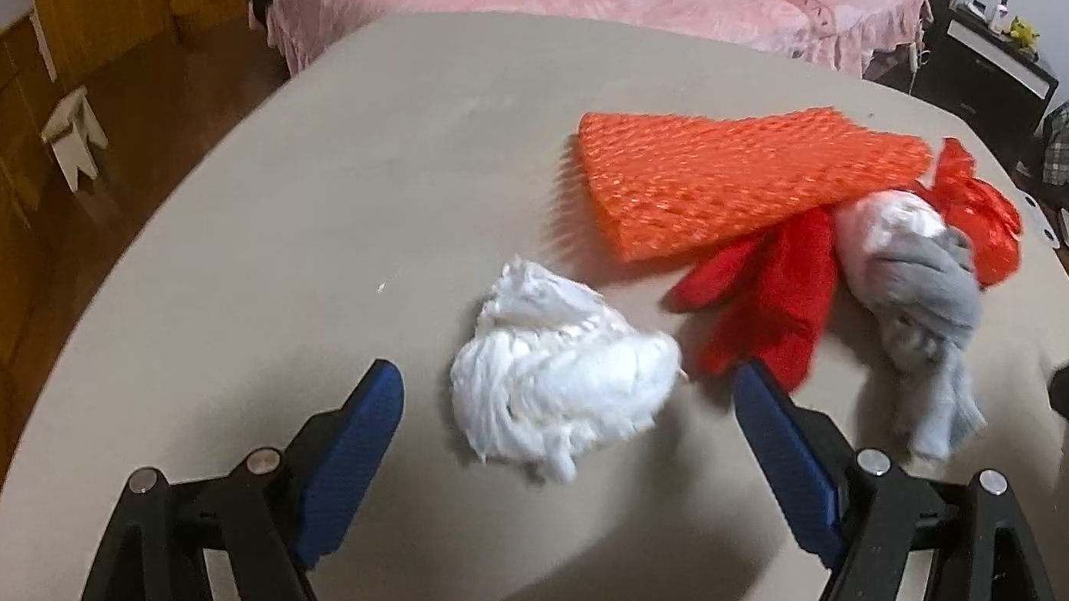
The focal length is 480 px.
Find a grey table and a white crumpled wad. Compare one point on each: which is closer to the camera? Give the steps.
Grey table: pixel (257, 216), depth ~ 19.1 cm
White crumpled wad: pixel (557, 377), depth ~ 11.6 cm
Comparison: 11.6 < 19.1
Closer to the camera: white crumpled wad
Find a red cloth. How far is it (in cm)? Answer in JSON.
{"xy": [765, 308], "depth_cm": 13.4}
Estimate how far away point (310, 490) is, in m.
0.064
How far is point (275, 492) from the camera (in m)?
0.062
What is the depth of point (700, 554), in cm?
10.8
